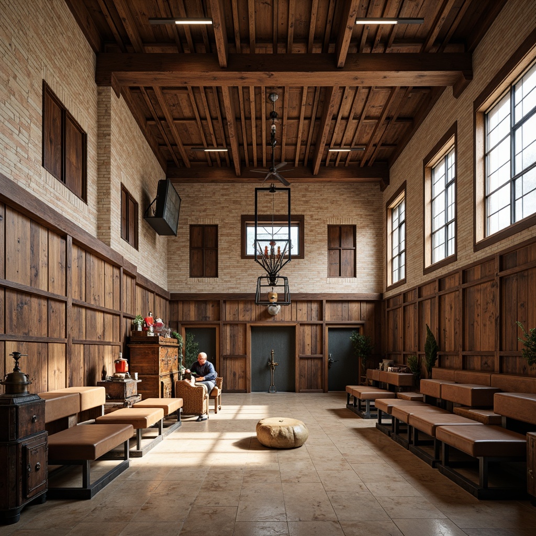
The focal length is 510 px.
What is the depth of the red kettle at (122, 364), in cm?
852.3
